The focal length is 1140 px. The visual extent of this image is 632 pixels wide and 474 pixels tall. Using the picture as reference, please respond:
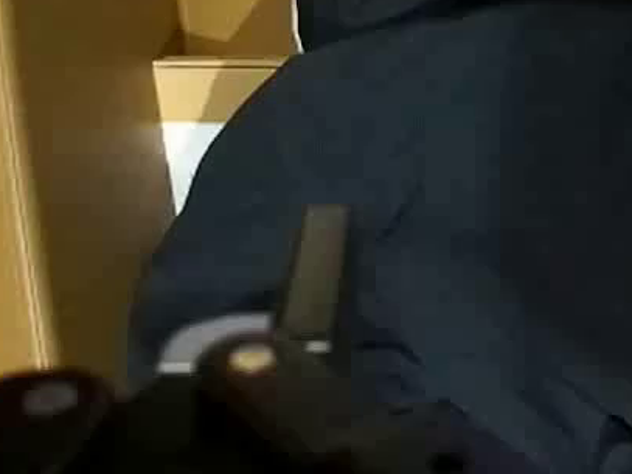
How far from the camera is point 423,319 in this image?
766 mm

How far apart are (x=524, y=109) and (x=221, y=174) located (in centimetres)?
24.5

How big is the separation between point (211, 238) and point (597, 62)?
33.2 centimetres

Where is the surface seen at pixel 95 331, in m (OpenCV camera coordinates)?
(-0.158, 0.067, 0.866)

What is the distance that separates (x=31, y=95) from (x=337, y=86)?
0.665ft

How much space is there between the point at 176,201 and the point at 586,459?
427 mm

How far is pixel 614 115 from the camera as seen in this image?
64.7cm

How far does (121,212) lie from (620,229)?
1.334 ft

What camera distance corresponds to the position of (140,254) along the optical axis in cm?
93.4

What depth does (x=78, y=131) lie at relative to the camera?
0.838 m

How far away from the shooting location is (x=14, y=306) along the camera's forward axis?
2.640ft

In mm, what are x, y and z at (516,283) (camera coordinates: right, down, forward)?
(128, 30, 720)

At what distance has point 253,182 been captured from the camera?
0.813m

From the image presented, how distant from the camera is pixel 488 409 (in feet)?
2.487

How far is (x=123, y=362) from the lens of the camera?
0.912m

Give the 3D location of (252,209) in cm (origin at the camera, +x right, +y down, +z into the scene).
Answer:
(-4.4, -2.1, 82.4)

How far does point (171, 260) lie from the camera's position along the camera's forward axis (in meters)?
0.887

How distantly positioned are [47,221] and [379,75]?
0.248m
